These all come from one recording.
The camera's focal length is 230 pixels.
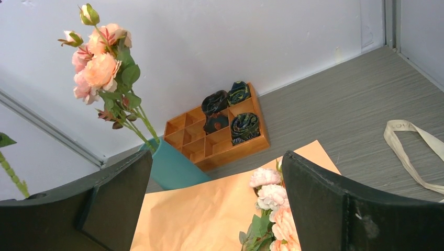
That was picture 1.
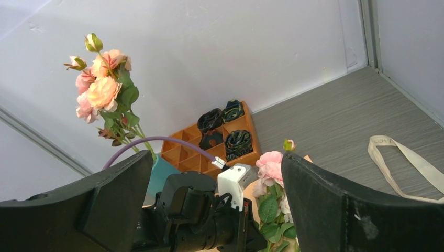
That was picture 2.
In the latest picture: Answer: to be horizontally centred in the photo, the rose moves right.
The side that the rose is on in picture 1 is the left.
